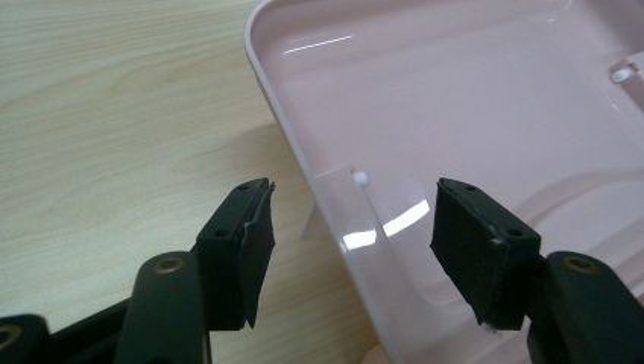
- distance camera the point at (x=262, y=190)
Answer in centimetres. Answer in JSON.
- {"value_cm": 9.5}
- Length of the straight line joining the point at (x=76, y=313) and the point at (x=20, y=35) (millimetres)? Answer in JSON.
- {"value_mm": 172}
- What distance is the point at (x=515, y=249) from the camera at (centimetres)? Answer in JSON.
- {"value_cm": 7.1}
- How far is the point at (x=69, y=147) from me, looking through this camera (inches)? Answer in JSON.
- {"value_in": 7.7}
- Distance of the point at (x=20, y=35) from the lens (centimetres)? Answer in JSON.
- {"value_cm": 20.2}
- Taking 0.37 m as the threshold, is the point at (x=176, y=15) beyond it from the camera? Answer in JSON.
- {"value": false}
